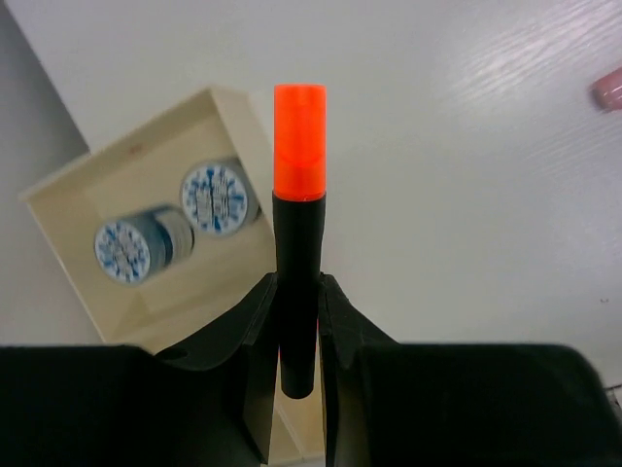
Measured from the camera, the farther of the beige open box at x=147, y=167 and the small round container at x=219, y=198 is the beige open box.
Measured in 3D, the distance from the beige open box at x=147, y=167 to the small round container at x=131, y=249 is 3.9 in.
